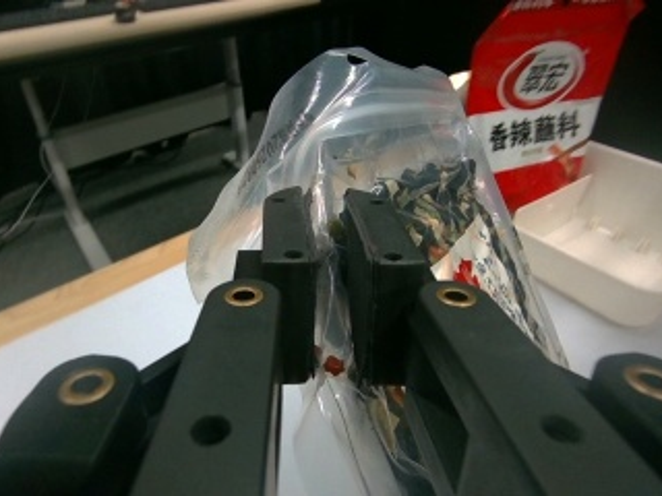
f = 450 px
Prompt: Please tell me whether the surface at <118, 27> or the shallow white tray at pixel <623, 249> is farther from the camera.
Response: That's the surface at <118, 27>.

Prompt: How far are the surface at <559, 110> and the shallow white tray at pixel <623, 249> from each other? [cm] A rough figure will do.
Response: They're about 16 centimetres apart.

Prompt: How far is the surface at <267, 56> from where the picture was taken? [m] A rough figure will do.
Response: Its depth is about 2.48 metres.

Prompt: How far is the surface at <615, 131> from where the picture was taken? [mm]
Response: It's roughly 642 millimetres from the lens.

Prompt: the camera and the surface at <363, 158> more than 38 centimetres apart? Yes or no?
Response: No

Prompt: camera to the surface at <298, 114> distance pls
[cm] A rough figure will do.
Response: Roughly 17 centimetres.

